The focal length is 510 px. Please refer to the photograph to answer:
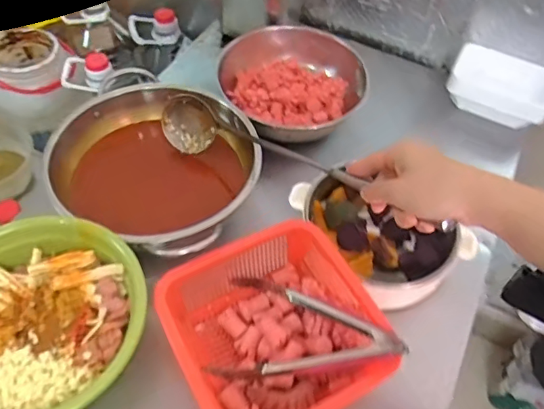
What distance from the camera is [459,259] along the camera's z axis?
62.4 cm

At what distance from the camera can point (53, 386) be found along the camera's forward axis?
502mm

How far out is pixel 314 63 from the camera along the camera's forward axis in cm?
83.8

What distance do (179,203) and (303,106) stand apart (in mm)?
254

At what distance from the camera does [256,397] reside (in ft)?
1.803

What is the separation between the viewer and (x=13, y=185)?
90.7cm

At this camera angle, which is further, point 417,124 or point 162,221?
point 417,124

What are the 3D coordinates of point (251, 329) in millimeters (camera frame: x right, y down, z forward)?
(-24, 144, 589)

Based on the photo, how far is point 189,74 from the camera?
877 mm

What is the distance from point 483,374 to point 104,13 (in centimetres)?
129.6

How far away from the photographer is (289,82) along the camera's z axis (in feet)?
2.713

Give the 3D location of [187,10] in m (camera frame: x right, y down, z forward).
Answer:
(-0.207, -0.471, 1.239)

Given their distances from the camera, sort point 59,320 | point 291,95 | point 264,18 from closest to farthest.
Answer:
point 59,320
point 291,95
point 264,18

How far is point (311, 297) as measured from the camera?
586 millimetres

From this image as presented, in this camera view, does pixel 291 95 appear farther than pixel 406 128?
No

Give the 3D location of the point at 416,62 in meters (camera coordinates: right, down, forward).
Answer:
(0.269, -0.264, 0.947)

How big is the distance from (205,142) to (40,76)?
48.3 cm

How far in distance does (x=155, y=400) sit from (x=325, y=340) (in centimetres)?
18.9

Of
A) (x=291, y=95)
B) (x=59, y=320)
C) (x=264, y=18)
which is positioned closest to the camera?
(x=59, y=320)

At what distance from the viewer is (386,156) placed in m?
0.465

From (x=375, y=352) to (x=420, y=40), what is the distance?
0.618 metres

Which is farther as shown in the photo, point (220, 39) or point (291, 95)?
point (220, 39)

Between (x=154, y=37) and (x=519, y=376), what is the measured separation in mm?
1182
